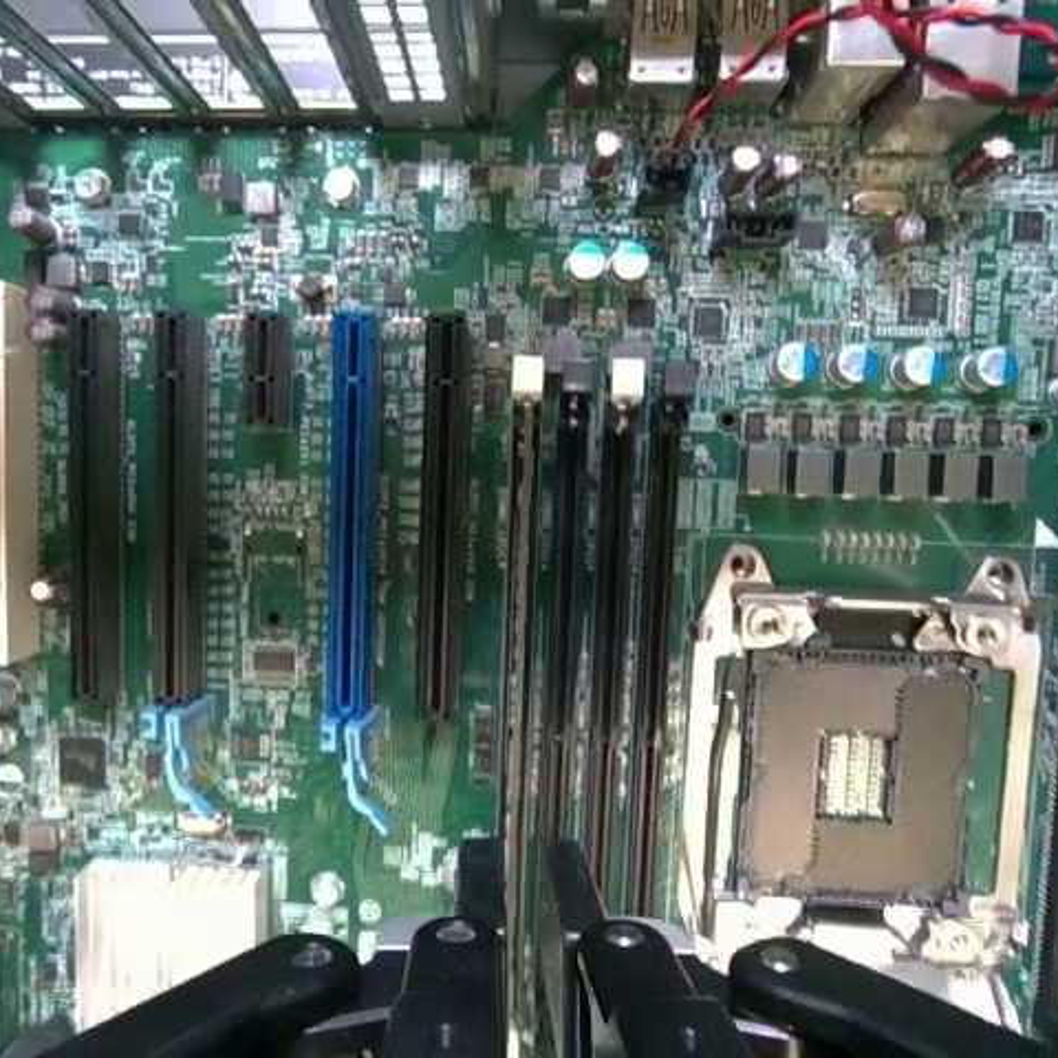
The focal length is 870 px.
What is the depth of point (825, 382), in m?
0.192
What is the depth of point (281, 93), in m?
0.183
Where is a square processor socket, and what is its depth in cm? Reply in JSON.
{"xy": [858, 737], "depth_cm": 19.7}
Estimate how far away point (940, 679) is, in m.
0.193
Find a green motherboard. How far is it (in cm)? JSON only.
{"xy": [834, 486], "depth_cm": 19.0}
